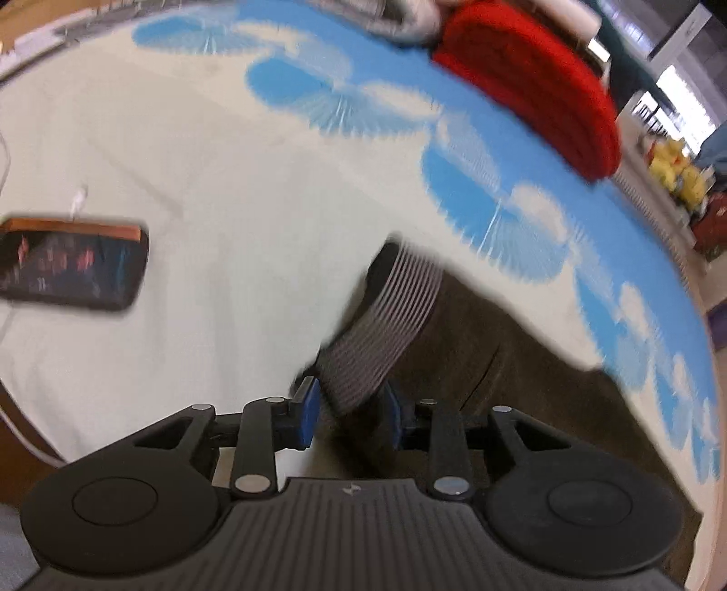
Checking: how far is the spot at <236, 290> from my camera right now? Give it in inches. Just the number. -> 9.3
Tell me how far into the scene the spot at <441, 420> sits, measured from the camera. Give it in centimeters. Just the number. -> 9.0
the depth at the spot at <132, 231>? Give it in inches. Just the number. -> 8.6
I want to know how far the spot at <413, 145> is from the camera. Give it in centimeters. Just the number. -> 42.1
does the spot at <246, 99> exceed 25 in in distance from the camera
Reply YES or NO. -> NO
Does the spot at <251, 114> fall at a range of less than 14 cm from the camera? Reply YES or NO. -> NO
